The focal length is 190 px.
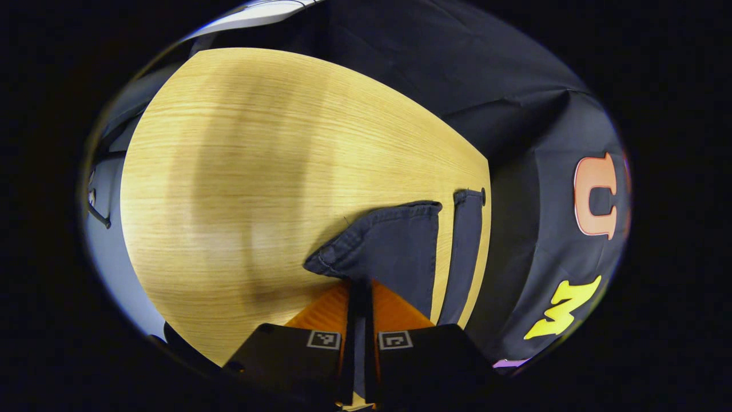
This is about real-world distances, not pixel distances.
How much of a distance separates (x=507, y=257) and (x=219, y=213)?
0.718 meters

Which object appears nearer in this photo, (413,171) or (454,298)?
(413,171)

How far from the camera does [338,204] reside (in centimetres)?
13.7

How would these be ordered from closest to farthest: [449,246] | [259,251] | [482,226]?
[259,251] → [449,246] → [482,226]

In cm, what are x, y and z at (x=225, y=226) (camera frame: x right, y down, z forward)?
(-8.1, 1.1, 8.4)

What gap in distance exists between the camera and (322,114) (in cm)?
12.4

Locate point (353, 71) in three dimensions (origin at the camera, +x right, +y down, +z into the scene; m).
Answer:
(-0.012, -0.166, 0.140)

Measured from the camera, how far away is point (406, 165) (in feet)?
0.632

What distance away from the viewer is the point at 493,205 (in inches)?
20.53

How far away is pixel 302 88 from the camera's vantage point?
110 mm

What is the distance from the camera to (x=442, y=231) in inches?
10.05

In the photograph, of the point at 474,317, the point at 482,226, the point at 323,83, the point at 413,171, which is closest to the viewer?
the point at 323,83

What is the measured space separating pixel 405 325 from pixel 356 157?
142 mm

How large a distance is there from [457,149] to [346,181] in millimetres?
275

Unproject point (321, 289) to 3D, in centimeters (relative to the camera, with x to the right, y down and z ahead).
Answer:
(-3.3, 7.0, 12.7)

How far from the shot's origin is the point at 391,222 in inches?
6.64

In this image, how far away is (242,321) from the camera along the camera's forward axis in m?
0.083

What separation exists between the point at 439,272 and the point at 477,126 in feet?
1.953

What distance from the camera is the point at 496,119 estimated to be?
43.3 centimetres

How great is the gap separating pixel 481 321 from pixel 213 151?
0.901m

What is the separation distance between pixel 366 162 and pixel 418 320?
142 mm

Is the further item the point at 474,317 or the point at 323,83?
the point at 474,317

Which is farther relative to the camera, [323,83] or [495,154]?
[495,154]
